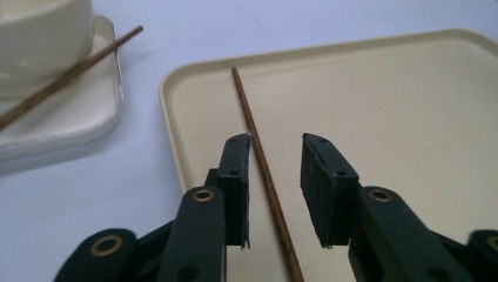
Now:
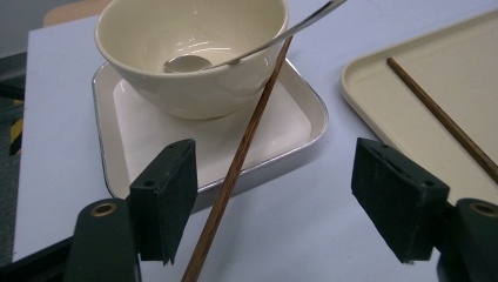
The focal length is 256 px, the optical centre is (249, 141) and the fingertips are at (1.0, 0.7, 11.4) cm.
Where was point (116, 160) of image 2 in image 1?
out of view
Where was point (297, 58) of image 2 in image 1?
[145, 57]
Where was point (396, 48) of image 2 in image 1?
[243, 59]
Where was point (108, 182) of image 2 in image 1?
out of view
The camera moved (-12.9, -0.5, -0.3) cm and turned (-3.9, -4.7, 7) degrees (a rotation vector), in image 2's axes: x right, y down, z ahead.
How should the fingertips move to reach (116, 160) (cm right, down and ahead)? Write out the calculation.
In image 1: out of view, so can't triangulate
Depth ≈ 17.1 cm
Right of the camera = (x − centre x) × depth ÷ focal length = (116 − 249) × 17.1 ÷ 256 = -8.9 cm
Down from the camera = (y − centre y) × depth ÷ focal length = (160 − 141) × 17.1 ÷ 256 = 1.3 cm
Offset = (right, down, depth) − fingertips = (-8.9, 1.3, 17.1) − (1.0, 0.7, 11.4) = (-9.9, 0.6, 5.7) cm
Is that point where the fingertips would close? no
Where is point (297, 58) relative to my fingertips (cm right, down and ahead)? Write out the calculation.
In image 1: (145, 57)
Lens distortion: small
Corrected for the turn = (145, 57) rotated by (3.9, 4.7, -7) degrees = (156, 52)
Parallax in x = 156 − 297 = -141 px
Pixels from centre = 156 − 249 = -93 px
Depth = (focal length × move right − pixels from centre × move ahead) ÷ parallax = (256 × (-12.9) − (-93) × (-0.3)) ÷ (-141) = (-3302.4 − 27.9) ÷ (-141) = -3330.3 ÷ (-141) = 23.6 cm
Right of the camera = (x − centre x) × depth ÷ focal length = (297 − 249) × 23.6 ÷ 256 = 4.4 cm
Down from the camera = (y − centre y) × depth ÷ focal length = (58 − 141) × 23.6 ÷ 256 = -7.7 cm
Offset = (right, down, depth) − fingertips = (4.4, -7.7, 23.6) − (1.0, 0.7, 11.4) = (3.4, -8.4, 12.2) cm
Is that point where the fingertips would close? no
